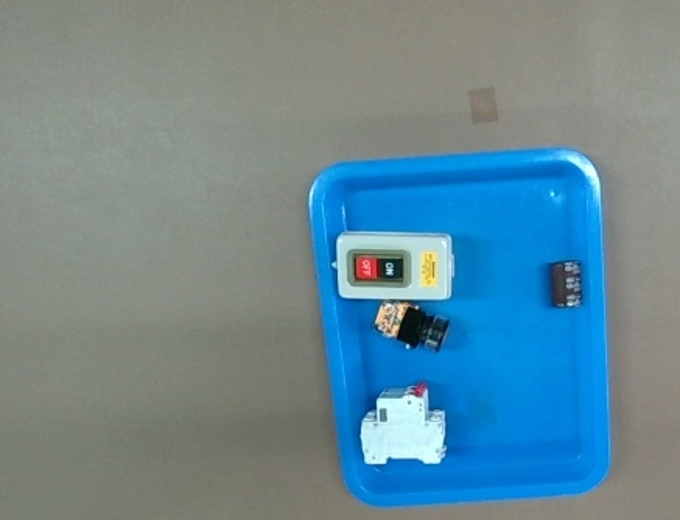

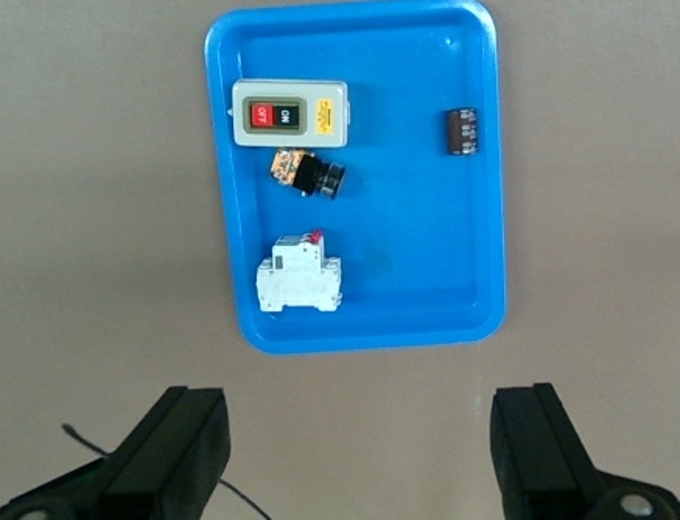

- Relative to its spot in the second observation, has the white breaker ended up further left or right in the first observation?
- Right.
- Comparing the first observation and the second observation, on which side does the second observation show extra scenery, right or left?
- Right.
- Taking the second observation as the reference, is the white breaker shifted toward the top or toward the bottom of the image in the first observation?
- Toward the bottom.
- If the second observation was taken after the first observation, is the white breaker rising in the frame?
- Yes.
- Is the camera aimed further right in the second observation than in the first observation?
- Yes.
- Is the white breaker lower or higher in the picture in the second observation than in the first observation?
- Higher.
